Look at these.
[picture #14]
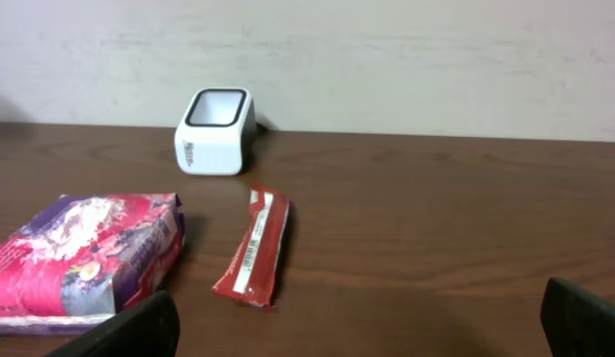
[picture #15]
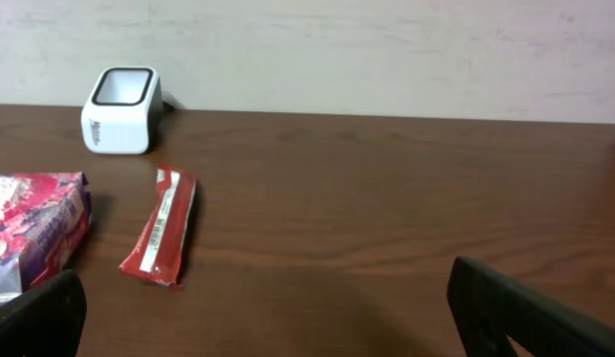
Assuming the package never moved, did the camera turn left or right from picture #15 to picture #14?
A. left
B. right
A. left

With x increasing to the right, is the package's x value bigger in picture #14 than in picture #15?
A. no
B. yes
B. yes

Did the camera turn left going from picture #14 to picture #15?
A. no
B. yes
A. no

